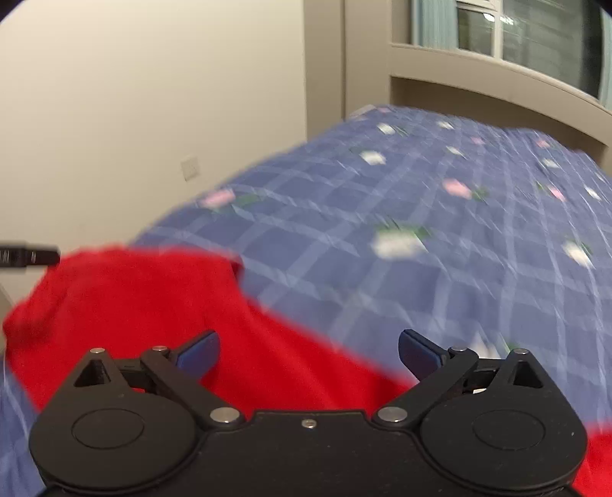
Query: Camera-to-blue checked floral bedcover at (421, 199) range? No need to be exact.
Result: ~359 millimetres.
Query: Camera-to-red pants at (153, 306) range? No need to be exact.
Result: ~195 millimetres.
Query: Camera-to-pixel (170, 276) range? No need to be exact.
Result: ~210 millimetres.
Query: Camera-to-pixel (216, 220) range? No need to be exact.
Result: ~316 millimetres.
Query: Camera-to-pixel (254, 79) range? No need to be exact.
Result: ~1197 millimetres.
